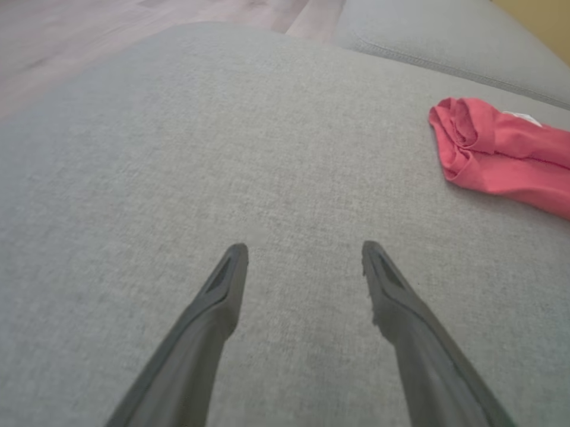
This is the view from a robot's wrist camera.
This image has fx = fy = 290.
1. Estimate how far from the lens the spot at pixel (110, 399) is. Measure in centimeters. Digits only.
11.1
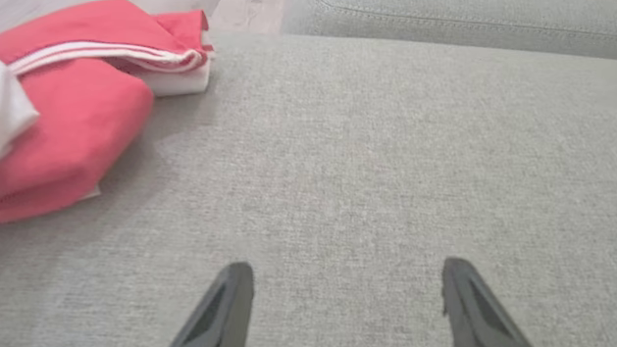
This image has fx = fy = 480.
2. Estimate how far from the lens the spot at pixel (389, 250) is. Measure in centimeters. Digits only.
17.8
